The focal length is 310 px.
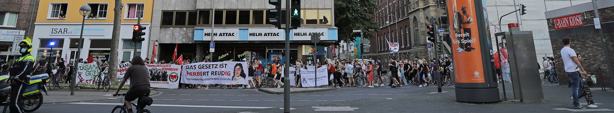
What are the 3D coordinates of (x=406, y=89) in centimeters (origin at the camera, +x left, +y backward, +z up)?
(-436, -1338, -143)

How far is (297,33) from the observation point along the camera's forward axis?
22.1 meters

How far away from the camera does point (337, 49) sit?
63219 millimetres

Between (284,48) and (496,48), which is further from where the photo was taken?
(496,48)

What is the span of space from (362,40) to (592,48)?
99.9ft

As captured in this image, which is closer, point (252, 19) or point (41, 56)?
point (41, 56)

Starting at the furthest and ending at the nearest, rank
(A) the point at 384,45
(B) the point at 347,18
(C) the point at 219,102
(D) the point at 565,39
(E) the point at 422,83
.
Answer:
(A) the point at 384,45 → (B) the point at 347,18 → (E) the point at 422,83 → (C) the point at 219,102 → (D) the point at 565,39

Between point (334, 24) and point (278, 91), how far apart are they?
12398 mm

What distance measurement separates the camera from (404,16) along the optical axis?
1786 inches

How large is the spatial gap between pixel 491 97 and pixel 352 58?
46.6m

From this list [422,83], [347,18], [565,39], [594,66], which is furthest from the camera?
[347,18]

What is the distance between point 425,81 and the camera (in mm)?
15000

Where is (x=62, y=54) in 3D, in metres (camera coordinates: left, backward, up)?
(18.13, -22.70, 0.14)

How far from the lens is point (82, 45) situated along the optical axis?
22.9 meters

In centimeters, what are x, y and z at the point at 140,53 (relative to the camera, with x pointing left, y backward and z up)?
(1237, -2269, 19)

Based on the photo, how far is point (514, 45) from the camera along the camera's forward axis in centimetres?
745

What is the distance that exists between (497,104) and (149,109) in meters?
8.12

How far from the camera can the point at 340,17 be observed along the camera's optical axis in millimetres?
28406

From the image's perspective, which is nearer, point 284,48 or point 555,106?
point 555,106

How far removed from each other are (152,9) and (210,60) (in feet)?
20.7

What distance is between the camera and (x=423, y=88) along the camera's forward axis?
45.1ft

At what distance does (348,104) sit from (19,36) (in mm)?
25916

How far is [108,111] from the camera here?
22.4ft
